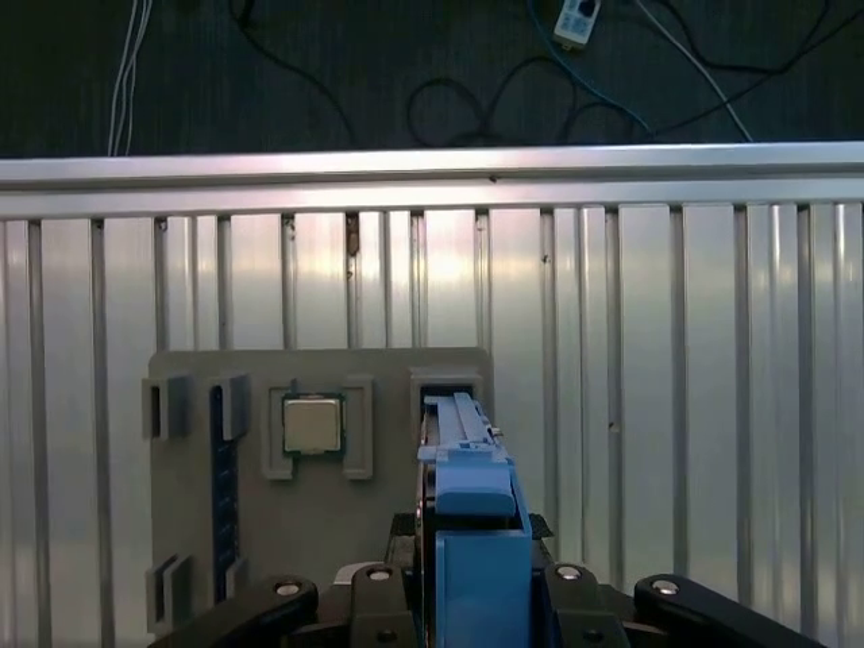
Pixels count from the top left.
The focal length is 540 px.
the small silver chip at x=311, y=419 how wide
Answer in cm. 3.3 cm
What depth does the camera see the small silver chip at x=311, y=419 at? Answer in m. 0.309 m
